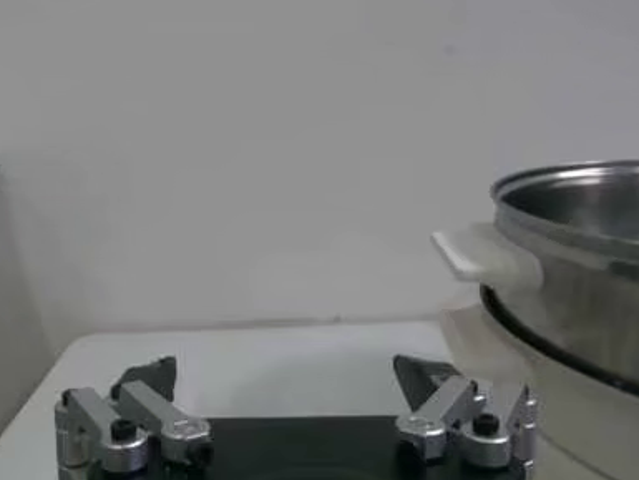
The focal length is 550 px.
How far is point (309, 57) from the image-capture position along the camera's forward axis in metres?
0.618

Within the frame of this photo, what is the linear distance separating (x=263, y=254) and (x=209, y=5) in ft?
0.968

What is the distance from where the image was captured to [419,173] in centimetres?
66.4

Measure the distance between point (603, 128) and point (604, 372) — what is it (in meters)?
0.466

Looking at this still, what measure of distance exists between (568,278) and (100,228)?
539 mm

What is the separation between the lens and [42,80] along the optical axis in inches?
23.63

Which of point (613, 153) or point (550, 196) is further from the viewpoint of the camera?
point (613, 153)

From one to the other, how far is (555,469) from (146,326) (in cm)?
51.1

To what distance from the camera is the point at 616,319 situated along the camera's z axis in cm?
27.3

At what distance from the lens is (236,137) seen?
63.6cm

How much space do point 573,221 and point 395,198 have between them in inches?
10.11

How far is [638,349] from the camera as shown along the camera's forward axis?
268 mm

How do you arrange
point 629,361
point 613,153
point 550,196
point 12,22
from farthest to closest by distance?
point 613,153
point 12,22
point 550,196
point 629,361

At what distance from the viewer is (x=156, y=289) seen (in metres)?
0.679

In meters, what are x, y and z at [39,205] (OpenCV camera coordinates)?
(-0.347, -0.043, 0.639)

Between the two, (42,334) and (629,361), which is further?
(42,334)

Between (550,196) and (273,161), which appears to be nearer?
(550,196)

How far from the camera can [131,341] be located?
0.652 m

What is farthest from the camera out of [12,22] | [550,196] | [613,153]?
[613,153]

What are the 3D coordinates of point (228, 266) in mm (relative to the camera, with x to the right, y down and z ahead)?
(-116, 33, 678)

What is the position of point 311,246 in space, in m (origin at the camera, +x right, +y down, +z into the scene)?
(-0.013, 0.008, 0.679)

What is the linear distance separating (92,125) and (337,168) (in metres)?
0.296

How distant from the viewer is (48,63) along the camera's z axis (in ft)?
1.955
